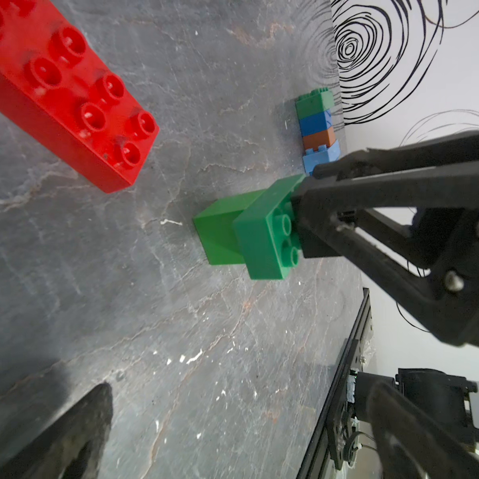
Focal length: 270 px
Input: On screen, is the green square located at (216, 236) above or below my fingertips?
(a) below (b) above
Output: (b)
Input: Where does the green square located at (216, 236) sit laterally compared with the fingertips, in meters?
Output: Left by 0.013 meters
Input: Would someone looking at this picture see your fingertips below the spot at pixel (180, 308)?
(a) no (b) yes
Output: (b)
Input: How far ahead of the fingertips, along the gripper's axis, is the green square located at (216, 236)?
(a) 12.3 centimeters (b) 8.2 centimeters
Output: (b)
